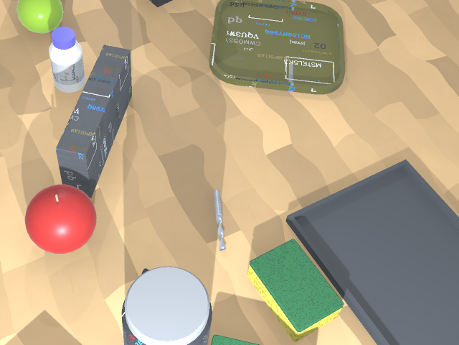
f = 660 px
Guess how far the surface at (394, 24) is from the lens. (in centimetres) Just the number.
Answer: 107.2
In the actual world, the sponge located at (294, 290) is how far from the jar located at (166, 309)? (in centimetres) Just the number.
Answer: 19.1
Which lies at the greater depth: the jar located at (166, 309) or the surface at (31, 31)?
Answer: surface at (31, 31)
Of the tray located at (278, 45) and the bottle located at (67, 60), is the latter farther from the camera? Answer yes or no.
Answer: No
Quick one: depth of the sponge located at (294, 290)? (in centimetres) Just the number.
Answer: 72.9
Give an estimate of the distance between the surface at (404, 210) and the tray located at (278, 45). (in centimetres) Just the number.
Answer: 33.1
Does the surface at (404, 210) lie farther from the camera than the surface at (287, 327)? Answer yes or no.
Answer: Yes
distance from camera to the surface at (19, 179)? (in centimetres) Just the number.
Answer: 82.4
